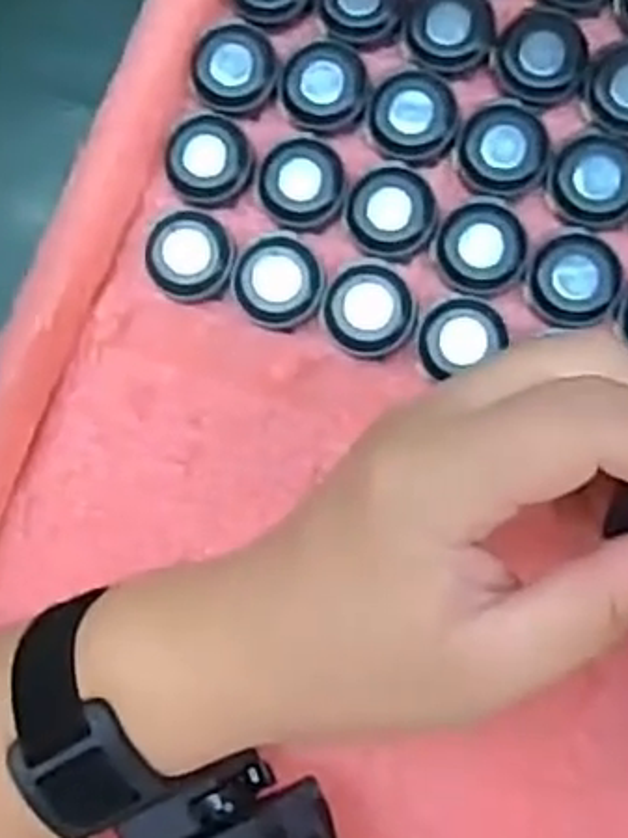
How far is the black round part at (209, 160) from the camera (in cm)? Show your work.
Endpoints: (209, 113), (209, 207)
Physical span ≈ 3.1 cm
Span in the image = 207 - 113 = 94 px
Focal length ≈ 1140 px
Depth = focal length × physical span / span in the image = 1140 × 3.1 / 94 = 37.6 cm
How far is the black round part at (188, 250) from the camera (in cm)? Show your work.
Endpoints: (187, 210), (187, 302)
Physical span ≈ 3.0 cm
Span in the image = 302 - 210 = 92 px
Depth = focal length × physical span / span in the image = 1140 × 3.0 / 92 = 37.2 cm
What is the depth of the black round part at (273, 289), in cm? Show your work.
Endpoints: (278, 235), (278, 330)
Physical span ≈ 3.0 cm
Span in the image = 330 - 235 = 95 px
Depth = focal length × physical span / span in the image = 1140 × 3.0 / 95 = 36.0 cm
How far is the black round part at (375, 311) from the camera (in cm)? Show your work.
Endpoints: (369, 263), (369, 359)
Physical span ≈ 3.0 cm
Span in the image = 359 - 263 = 96 px
Depth = focal length × physical span / span in the image = 1140 × 3.0 / 96 = 35.6 cm
